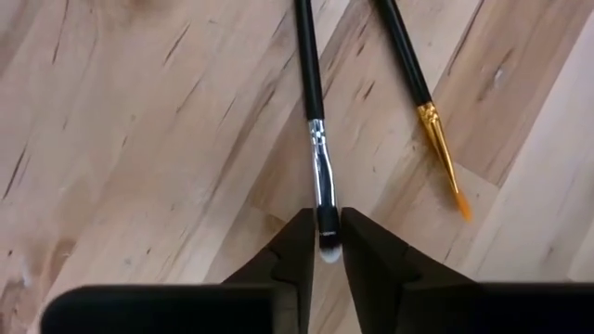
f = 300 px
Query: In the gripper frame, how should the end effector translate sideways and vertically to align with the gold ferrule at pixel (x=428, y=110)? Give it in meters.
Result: right: 0.033 m, then up: 0.038 m
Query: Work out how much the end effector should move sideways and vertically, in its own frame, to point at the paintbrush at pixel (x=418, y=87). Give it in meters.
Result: right: 0.029 m, then up: 0.045 m
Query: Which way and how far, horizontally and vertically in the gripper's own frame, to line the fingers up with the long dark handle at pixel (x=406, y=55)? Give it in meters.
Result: right: 0.025 m, then up: 0.056 m
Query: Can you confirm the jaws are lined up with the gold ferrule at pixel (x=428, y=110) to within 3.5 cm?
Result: no
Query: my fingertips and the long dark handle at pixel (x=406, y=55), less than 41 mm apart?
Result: no
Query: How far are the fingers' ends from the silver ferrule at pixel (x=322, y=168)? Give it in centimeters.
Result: about 2.1 cm
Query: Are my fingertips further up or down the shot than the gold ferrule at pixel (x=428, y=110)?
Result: down
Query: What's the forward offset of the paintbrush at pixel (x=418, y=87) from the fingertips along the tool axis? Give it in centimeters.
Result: about 1.0 cm
